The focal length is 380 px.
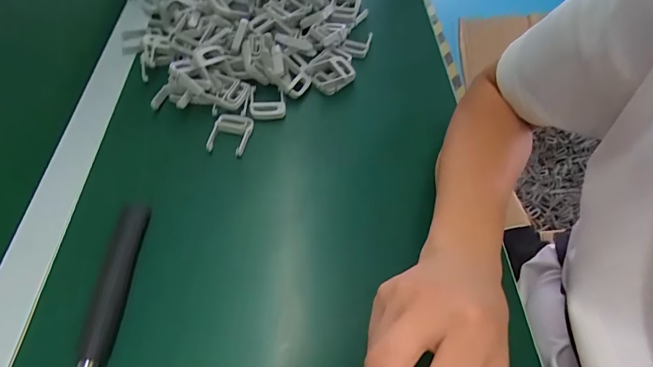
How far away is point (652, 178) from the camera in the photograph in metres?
0.239

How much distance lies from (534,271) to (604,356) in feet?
0.475

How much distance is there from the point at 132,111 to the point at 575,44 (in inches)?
17.83

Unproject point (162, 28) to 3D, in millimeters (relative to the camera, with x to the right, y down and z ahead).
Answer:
(-213, -201, 495)

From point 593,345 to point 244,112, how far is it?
38.3cm

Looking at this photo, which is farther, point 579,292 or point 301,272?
point 301,272

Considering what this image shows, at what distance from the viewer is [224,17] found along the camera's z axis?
0.474 metres

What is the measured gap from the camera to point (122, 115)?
0.456m

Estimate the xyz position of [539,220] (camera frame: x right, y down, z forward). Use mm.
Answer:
(632, 110, 1132)

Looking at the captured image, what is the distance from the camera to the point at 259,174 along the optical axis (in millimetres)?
477

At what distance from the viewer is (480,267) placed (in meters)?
0.288

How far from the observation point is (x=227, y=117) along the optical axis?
412 millimetres

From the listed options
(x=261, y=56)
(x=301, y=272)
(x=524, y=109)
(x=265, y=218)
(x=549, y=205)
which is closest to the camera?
(x=524, y=109)

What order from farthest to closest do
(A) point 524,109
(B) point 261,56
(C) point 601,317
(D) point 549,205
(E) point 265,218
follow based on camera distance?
(D) point 549,205, (E) point 265,218, (B) point 261,56, (A) point 524,109, (C) point 601,317

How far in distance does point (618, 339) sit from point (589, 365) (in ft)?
0.104

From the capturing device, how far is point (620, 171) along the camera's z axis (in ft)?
0.858

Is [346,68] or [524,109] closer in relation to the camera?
[524,109]

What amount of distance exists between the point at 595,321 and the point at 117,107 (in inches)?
20.60

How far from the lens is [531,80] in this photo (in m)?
0.332

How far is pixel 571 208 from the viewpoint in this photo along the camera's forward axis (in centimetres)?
114.3

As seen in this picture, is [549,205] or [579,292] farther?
[549,205]

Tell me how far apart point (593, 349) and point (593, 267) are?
6.4cm

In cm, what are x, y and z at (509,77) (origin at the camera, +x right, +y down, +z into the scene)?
(16.8, -9.7, 35.0)
